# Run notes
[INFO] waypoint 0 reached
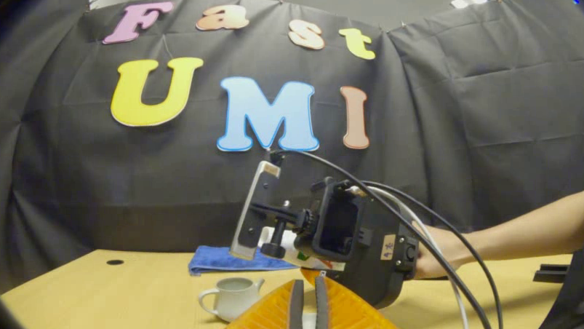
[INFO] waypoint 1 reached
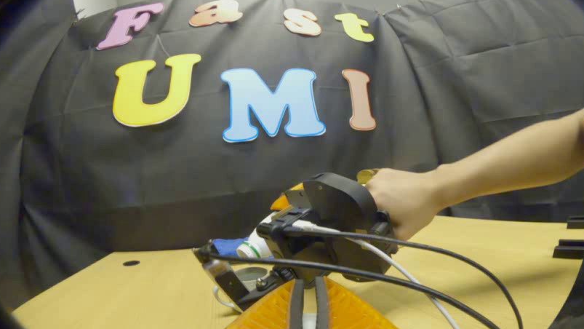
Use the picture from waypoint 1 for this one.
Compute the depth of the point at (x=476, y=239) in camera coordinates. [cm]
The point at (x=476, y=239) appears at a camera distance of 43.8 cm.

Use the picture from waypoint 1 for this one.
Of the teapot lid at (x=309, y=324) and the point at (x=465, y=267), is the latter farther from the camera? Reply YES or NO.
YES.

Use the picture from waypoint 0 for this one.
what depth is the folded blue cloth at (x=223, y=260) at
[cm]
The folded blue cloth at (x=223, y=260) has a depth from the camera of 53.8 cm.

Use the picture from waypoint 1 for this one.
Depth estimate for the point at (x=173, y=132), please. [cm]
The camera is separated from the point at (x=173, y=132) by 72.3 cm.

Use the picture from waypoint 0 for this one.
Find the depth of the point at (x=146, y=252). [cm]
Along the camera's viewing axis, the point at (x=146, y=252) is 63.3 cm out.

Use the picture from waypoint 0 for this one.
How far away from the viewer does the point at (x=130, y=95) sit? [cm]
Looking through the camera, the point at (x=130, y=95) is about 68.9 cm away.

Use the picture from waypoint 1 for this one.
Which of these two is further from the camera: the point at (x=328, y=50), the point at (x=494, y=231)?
Between the point at (x=328, y=50) and the point at (x=494, y=231), the object deeper in the scene is the point at (x=328, y=50).

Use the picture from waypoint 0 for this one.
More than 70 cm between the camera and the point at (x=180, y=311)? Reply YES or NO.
NO.

